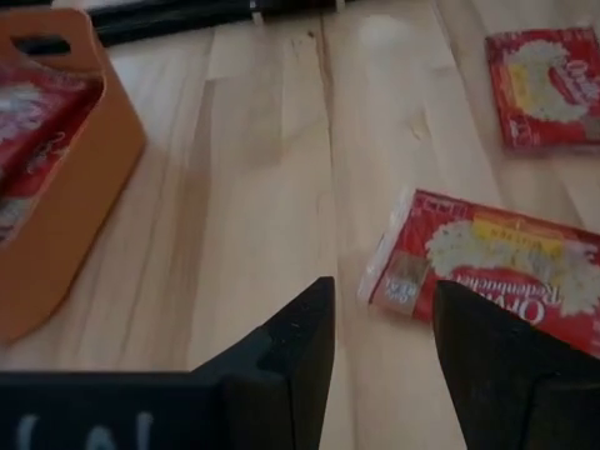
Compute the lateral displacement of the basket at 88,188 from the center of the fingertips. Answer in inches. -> left by 9.2
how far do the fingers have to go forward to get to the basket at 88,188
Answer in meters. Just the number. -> 0.231
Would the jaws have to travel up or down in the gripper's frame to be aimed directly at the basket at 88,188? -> down
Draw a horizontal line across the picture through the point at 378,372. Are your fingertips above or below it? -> above
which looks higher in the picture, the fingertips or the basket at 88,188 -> the basket at 88,188
